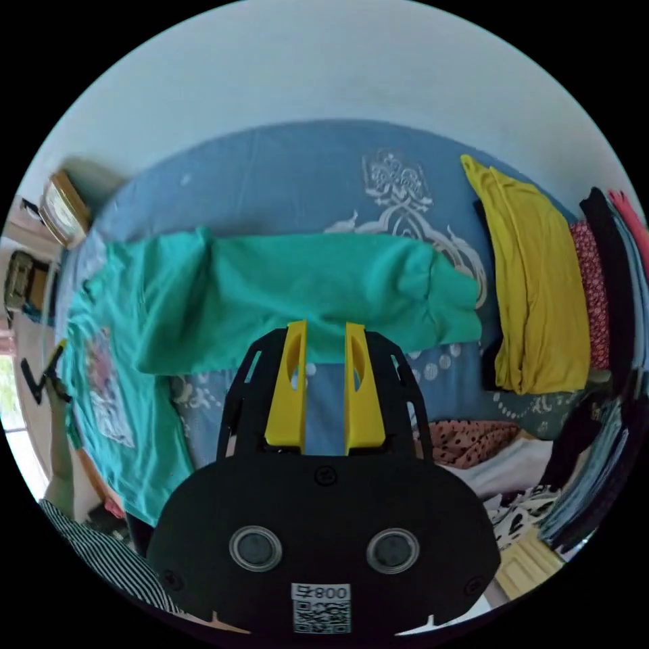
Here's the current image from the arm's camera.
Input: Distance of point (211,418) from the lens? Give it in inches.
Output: Roughly 8.9 inches from the viewpoint.
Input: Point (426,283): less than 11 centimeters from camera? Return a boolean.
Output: false
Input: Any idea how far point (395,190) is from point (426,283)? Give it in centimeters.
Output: I get 15.9 centimeters.
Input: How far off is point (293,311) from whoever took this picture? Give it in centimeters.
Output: 21.6 centimeters from the camera.
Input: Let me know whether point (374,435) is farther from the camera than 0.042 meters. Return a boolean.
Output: true
